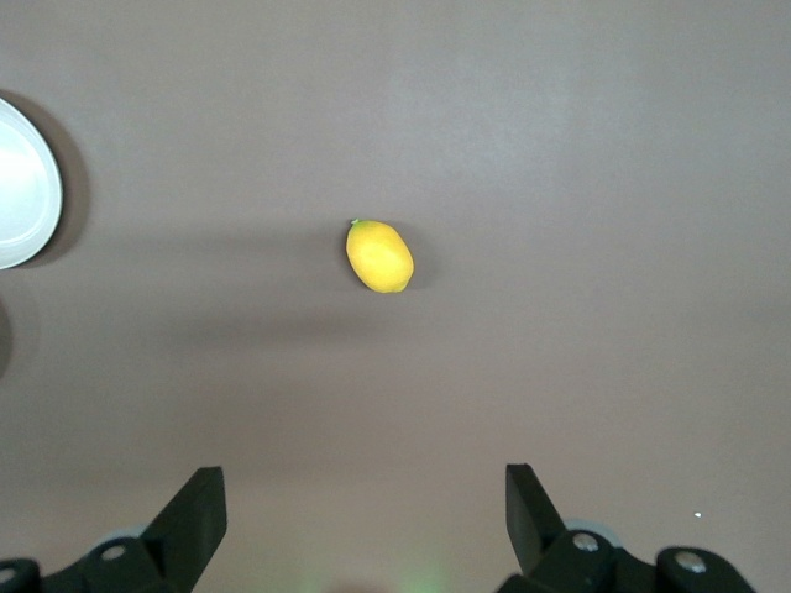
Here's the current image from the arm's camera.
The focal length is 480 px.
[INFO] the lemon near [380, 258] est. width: 8.5 cm
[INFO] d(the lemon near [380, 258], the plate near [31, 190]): 39.7 cm
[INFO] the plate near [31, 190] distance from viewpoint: 52.7 cm
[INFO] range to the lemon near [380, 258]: 51.2 cm
